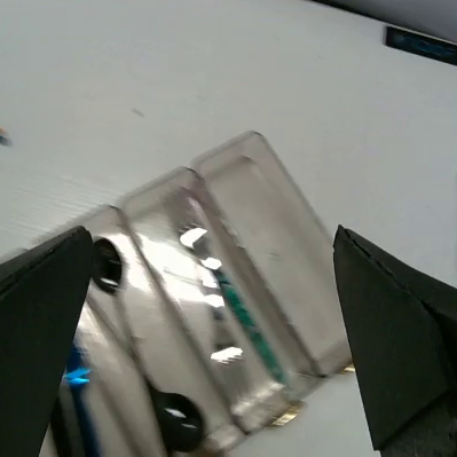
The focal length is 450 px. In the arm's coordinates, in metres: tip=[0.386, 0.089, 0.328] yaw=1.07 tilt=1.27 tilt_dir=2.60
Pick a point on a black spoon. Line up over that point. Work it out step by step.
Black spoon: at (175, 418)
Where the gripper would land: (190, 322)
Error right in the image ~ -0.010 m
Error up in the image ~ -0.085 m
Image right, in the arm's axes = (cos(yaw), sin(yaw)) = (cos(1.07), sin(1.07)) = (0.480, 0.877)
Image up, in the arm's axes = (-sin(yaw), cos(yaw)) = (-0.877, 0.480)
Move = error right * image right + error up * image up = -0.010 * (0.480, 0.877) + (-0.085) * (-0.877, 0.480) = (0.070, -0.050) m
Target = tip + move = (0.386, 0.089) + (0.070, -0.050) = (0.456, 0.039) m
Distance to move = sqrt(0.070**2 + (-0.050)**2) = 0.086 m
Already lined up (within 0.02 m)? 0.086 >= 0.02, so no
